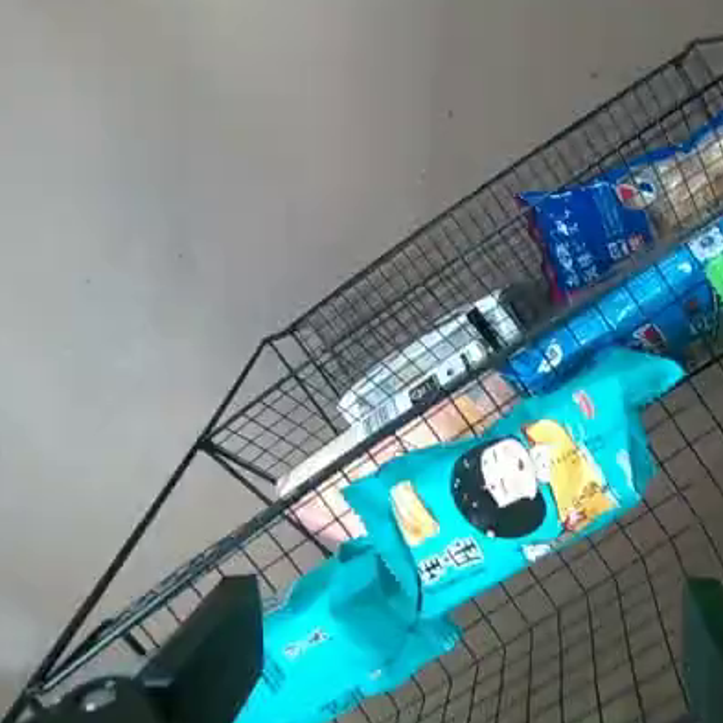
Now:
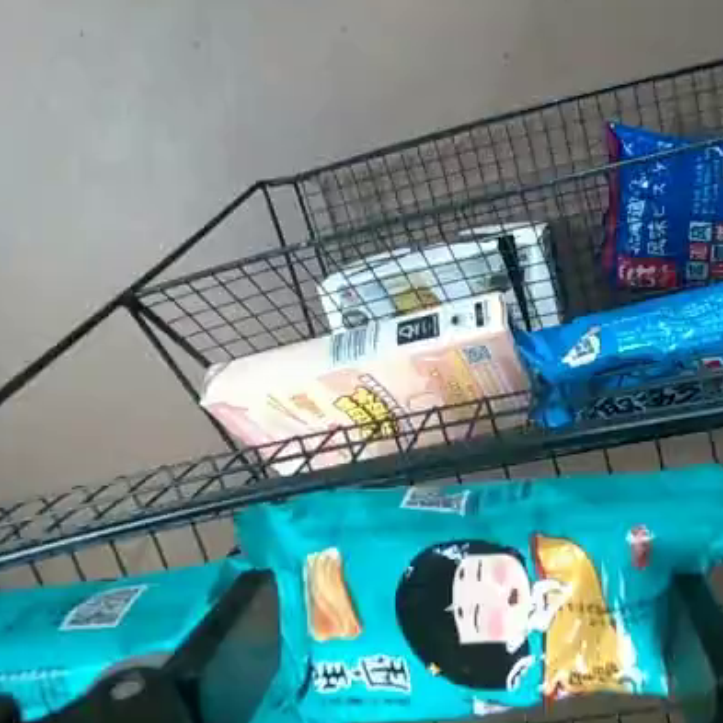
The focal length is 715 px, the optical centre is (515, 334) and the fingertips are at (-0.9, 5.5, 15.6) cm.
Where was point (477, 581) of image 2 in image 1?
[495, 462]
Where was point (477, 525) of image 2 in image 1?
[486, 432]
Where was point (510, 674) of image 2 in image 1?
[538, 519]
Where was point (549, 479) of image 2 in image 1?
[524, 395]
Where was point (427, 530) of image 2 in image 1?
[458, 446]
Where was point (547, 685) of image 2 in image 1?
[561, 515]
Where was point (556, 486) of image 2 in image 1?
[528, 399]
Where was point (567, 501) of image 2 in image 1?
[536, 397]
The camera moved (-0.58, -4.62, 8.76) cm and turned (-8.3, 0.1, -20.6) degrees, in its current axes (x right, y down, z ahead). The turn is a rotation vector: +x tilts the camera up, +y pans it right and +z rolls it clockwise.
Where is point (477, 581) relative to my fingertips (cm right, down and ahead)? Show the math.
Match in image 1: (495, 462)
Lens distortion: small
Without the rotation = (495, 462) rotated by (8.3, -0.1, 20.6) degrees = (469, 344)
Shift in y = 344 − 581 = -237 px
Pixels from centre = 344 − 334 = 10 px
Depth = (focal length × move down − pixels from centre × move ahead) ÷ shift = (715 × (-4.62) − 10 × 8.76) ÷ (-237) = (-3303.3 − 87.6) ÷ (-237) = -3390.9 ÷ (-237) = 14.3 cm
Right of the camera = (x − centre x) × depth ÷ focal length = (477 − 515) × 14.3 ÷ 715 = -0.8 cm
Down from the camera = (y − centre y) × depth ÷ focal length = (581 − 334) × 14.3 ÷ 715 = 4.9 cm
Offset = (right, down, depth) − fingertips = (-0.8, 4.9, 14.3) − (-0.9, 5.5, 15.6) = (0.1, -0.6, -1.3) cm
Between the fingers? yes
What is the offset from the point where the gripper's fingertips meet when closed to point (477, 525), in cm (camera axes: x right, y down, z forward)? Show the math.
Match in image 1: (486, 432)
Lens distortion: small
Without the rotation = (486, 432) rotated by (8.3, -0.1, 20.6) degrees = (471, 314)
Shift in y = 314 − 525 = -211 px
Pixels from centre = 314 − 334 = -20 px
Depth = (focal length × move down − pixels from centre × move ahead) ÷ shift = (715 × (-4.62) − (-20) × 8.76) ÷ (-211) = (-3303.3 − (-175.2)) ÷ (-211) = -3128.1 ÷ (-211) = 14.8 cm
Right of the camera = (x − centre x) × depth ÷ focal length = (477 − 515) × 14.8 ÷ 715 = -0.8 cm
Down from the camera = (y − centre y) × depth ÷ focal length = (525 − 334) × 14.8 ÷ 715 = 4.0 cm
Offset = (right, down, depth) − fingertips = (-0.8, 4.0, 14.8) − (-0.9, 5.5, 15.6) = (0.1, -1.5, -0.8) cm
Between the fingers? maybe
